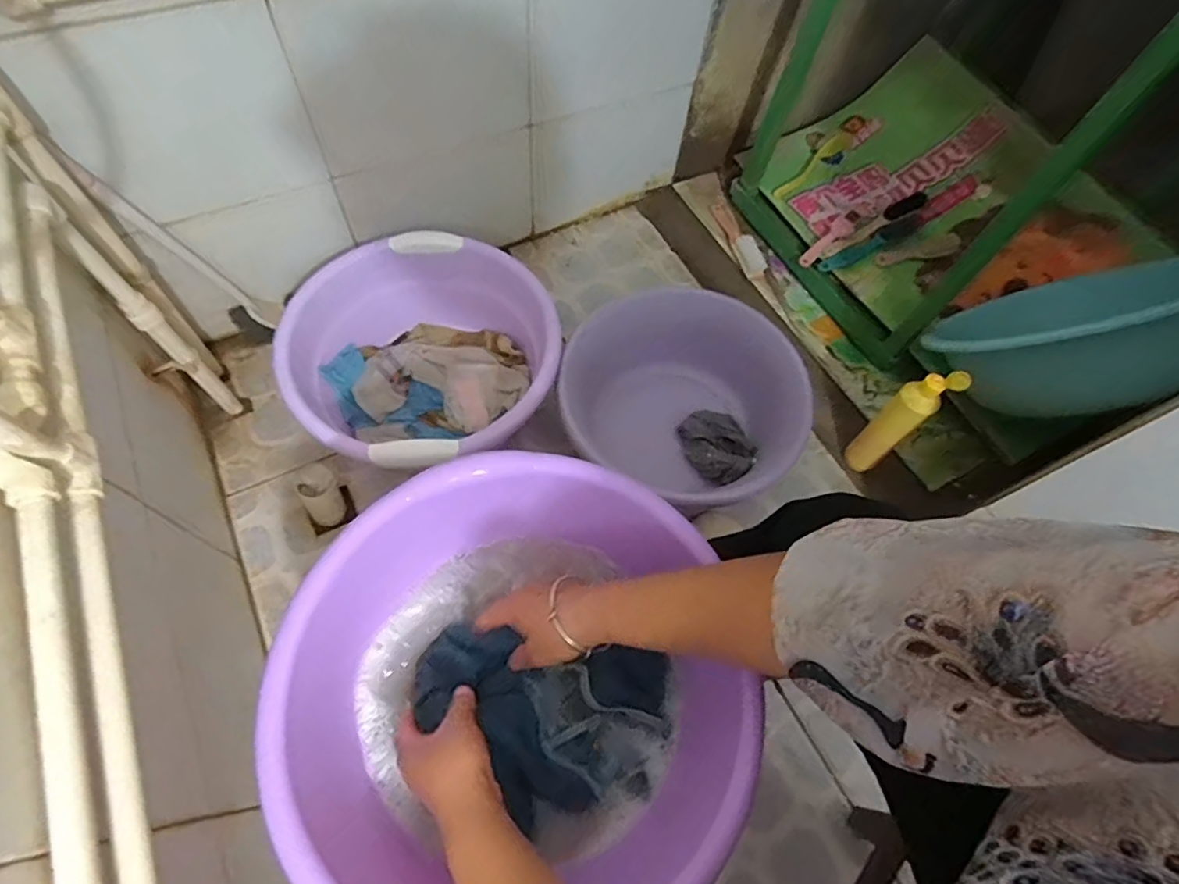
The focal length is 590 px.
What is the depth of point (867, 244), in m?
1.044
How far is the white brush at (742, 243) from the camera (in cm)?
116.7
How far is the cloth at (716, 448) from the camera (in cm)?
93.9
